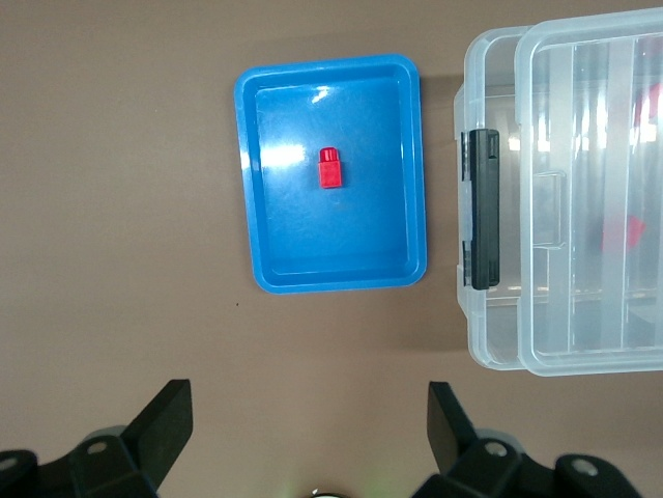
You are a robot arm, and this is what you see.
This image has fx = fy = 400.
I'm trying to figure out if the blue tray or the surface at <205, 422> is closer to the camera. Which?
The blue tray
Report the depth value at the black latch bar.
44.4cm
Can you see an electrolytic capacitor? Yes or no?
No
